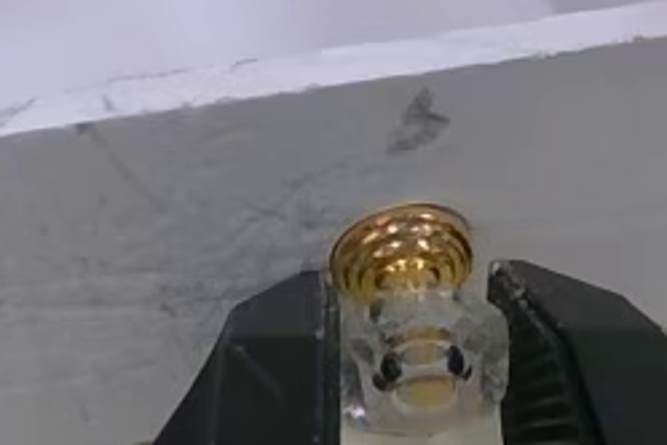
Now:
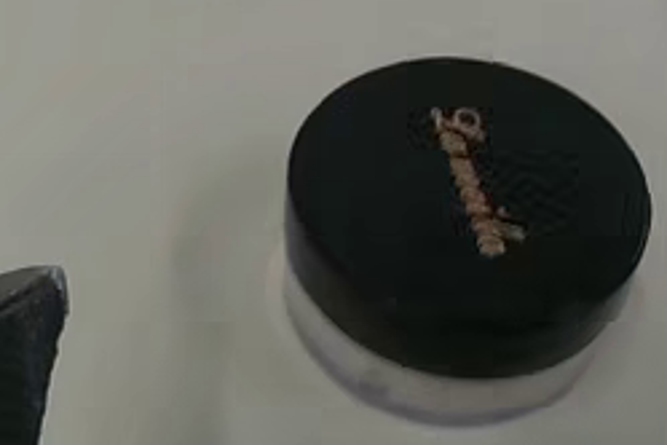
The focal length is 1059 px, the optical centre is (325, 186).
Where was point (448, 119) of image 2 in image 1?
out of view
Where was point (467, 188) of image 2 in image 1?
out of view
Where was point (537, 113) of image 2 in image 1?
out of view
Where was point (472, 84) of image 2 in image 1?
out of view
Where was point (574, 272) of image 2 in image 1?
out of view
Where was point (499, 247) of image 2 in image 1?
out of view
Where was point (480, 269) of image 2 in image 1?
out of view
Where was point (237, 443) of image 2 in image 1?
out of view
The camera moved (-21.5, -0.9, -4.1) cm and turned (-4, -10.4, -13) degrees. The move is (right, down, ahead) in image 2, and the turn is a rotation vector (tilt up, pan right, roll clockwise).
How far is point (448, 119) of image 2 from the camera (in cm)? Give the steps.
In image 1: out of view, so can't triangulate
Estimated depth ≈ 15.9 cm
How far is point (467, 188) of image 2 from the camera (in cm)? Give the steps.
In image 1: out of view, so can't triangulate
Estimated depth ≈ 15.1 cm
